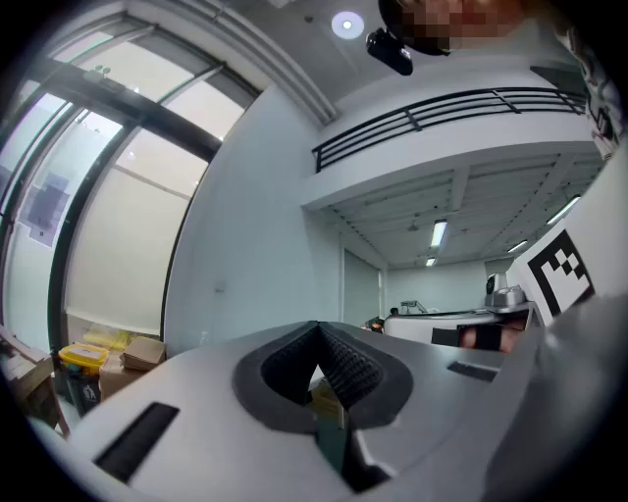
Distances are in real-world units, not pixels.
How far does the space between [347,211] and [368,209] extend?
0.35 m

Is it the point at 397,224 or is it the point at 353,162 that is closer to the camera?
the point at 353,162

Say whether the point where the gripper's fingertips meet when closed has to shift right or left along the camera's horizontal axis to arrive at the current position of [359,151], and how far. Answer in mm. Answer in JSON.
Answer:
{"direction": "right", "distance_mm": 611}

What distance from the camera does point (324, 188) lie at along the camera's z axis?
1759 millimetres

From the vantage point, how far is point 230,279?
108.3 cm

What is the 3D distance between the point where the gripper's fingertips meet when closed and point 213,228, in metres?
1.23

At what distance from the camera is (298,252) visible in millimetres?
1789

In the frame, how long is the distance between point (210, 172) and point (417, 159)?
6.119ft

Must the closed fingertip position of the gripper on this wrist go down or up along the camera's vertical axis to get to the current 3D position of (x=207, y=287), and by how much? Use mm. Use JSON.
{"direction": "down", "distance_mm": 225}

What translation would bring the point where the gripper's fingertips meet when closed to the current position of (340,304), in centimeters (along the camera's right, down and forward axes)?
(41.2, 87.5, 230.2)

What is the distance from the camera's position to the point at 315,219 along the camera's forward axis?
7.137 ft

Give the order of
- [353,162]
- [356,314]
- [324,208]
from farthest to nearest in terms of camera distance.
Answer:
1. [356,314]
2. [324,208]
3. [353,162]

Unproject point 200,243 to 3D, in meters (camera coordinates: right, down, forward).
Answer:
(-0.839, -0.047, 0.927)

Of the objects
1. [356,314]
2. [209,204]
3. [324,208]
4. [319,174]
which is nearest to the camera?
[209,204]

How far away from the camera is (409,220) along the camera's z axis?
2464mm

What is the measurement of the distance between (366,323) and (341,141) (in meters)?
4.36

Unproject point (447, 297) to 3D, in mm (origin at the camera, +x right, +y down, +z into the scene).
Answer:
(5157, 1856, 4473)

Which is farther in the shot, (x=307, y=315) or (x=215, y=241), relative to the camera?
(x=307, y=315)

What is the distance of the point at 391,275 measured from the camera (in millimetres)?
5927

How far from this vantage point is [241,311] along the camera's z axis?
3.665 feet

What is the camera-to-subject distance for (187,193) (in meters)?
1.07

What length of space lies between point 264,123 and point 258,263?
5.873ft

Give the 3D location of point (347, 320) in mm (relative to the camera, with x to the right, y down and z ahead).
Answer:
(694, 1500, 2945)

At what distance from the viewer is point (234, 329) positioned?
3.374ft

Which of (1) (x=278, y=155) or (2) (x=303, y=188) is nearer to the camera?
(1) (x=278, y=155)

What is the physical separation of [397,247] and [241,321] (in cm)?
406.4

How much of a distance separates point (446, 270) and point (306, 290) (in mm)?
6155
